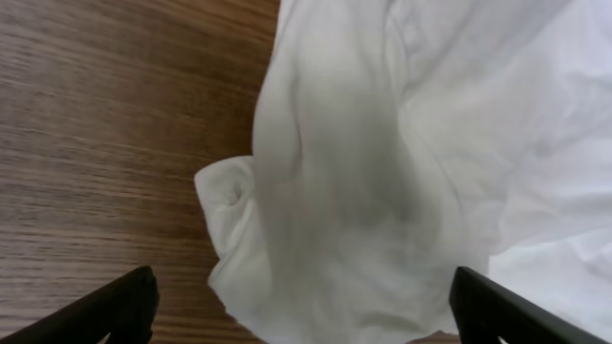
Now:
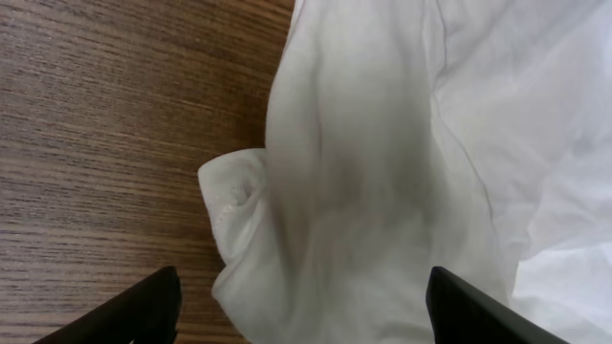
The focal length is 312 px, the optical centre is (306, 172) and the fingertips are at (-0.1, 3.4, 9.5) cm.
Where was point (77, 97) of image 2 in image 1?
[88, 114]
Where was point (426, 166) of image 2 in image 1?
[399, 171]
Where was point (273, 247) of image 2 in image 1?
[261, 242]
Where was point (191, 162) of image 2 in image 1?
[188, 169]
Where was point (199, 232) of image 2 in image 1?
[196, 232]
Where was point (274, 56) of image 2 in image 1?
[260, 76]
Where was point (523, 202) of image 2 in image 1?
[491, 199]
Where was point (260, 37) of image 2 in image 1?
[248, 60]
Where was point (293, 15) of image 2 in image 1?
[275, 40]
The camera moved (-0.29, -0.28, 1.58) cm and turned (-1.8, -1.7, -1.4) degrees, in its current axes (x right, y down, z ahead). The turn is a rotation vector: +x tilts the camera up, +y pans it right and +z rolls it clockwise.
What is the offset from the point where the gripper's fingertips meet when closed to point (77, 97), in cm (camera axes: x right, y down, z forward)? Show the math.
In image 1: (88, 114)
Lens distortion: small
With the camera's turn undone = (88, 114) rotated by (1.8, 1.7, 1.4) degrees = (102, 100)
Parallax in x = 102 − 77 = 25 px
Pixels from centre = 102 − 306 = -204 px
Depth = (focal length × move right − pixels from centre × move ahead) / parallax = (312 × (-0.29) − (-204) × 1.58) / 25 = (-90.48 − (-322.32)) / 25 = 231.84 / 25 = 9.3 cm
Right of the camera = (x − centre x) × depth / focal length = (77 − 306) × 9.3 / 312 = -6.8 cm
Down from the camera = (y − centre y) × depth / focal length = (97 − 172) × 9.3 / 312 = -2.2 cm
Offset = (right, down, depth) − fingertips = (-6.8, -2.2, 9.3) − (-0.1, 3.4, 9.5) = (-6.7, -5.6, -0.2) cm
Is that point where the fingertips would close? no
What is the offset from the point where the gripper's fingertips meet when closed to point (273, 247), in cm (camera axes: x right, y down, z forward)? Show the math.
In image 1: (261, 242)
Lens distortion: small
With the camera's turn undone = (261, 242) rotated by (1.8, 1.7, 1.4) degrees = (269, 231)
Parallax in y = 231 − 247 = -16 px
Pixels from centre = 231 − 172 = 59 px
Depth = (focal length × move down − pixels from centre × move ahead) / parallax = (312 × (-0.28) − 59 × 1.58) / (-16) = (-87.36 − 93.22) / (-16) = -180.58 / (-16) = 11.3 cm
Right of the camera = (x − centre x) × depth / focal length = (273 − 306) × 11.3 / 312 = -1.2 cm
Down from the camera = (y − centre y) × depth / focal length = (247 − 172) × 11.3 / 312 = 2.7 cm
Offset = (right, down, depth) − fingertips = (-1.2, 2.7, 11.3) − (-0.1, 3.4, 9.5) = (-1.1, -0.7, 1.8) cm
Is that point where the fingertips would close? no
